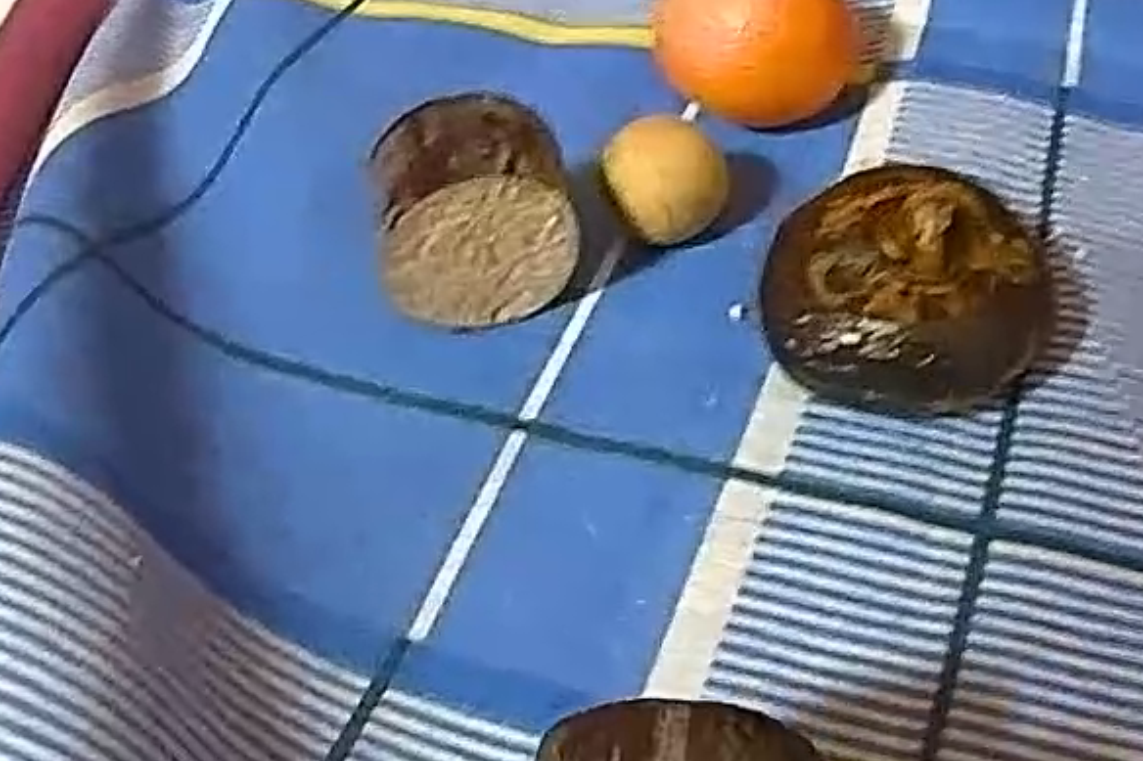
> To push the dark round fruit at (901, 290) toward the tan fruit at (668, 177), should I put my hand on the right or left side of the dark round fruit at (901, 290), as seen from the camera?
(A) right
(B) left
(A)
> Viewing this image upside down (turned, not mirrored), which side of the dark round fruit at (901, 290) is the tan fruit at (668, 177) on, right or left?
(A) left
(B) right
(B)
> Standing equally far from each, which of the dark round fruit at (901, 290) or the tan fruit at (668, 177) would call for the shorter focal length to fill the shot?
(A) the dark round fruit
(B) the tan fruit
(A)
